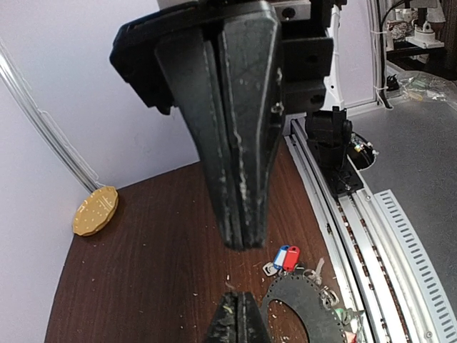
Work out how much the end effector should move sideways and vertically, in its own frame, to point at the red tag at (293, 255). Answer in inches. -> You'd move 3.7 in right and 7.7 in down.
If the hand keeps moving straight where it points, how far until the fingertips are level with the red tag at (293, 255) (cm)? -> Looks like 23.7 cm.
